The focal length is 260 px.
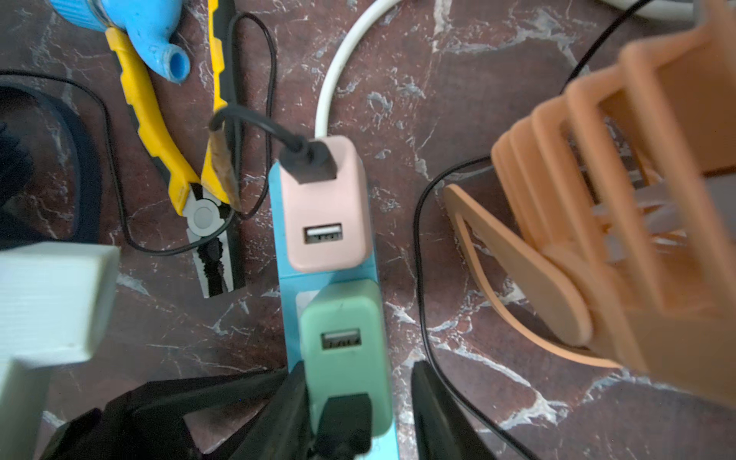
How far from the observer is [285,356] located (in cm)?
15.9

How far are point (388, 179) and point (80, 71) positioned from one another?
0.231 m

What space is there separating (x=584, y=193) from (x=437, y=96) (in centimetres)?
11.5

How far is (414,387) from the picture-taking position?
0.092 m

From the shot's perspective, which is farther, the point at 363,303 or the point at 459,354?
the point at 459,354

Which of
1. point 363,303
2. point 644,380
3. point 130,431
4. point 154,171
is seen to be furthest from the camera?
point 154,171

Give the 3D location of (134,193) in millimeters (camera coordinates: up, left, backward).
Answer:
(22, 155, -175)

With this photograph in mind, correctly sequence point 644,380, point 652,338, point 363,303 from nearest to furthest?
point 652,338 < point 363,303 < point 644,380

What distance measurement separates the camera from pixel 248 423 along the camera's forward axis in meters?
0.146

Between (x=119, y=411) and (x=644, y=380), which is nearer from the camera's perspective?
(x=119, y=411)

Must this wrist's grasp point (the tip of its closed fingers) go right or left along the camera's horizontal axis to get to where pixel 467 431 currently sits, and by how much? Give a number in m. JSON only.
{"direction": "right", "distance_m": 0.025}

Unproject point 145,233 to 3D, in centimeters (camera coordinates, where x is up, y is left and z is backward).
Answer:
(-0.4, 14.6, -17.3)

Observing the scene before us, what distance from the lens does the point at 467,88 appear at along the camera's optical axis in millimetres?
154

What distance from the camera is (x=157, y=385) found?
127 mm

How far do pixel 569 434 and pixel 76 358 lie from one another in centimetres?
22.6

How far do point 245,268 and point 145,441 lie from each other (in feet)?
0.277

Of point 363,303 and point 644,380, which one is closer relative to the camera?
point 363,303

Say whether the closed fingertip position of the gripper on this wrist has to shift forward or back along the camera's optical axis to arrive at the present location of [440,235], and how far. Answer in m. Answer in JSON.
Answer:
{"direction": "forward", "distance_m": 0.057}

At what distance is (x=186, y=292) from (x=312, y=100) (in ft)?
0.466

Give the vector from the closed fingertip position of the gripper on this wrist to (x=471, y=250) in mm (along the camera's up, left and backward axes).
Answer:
(39, -58, -43)

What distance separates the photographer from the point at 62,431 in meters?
0.110

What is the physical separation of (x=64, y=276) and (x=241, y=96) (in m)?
0.125

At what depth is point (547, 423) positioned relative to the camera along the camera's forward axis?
0.142 metres

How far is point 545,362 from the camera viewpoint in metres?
0.143

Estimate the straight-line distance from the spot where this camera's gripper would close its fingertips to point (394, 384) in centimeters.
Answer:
6.9

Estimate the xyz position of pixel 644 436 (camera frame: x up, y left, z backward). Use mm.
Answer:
(-104, -150, -137)

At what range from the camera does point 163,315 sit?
16.9cm
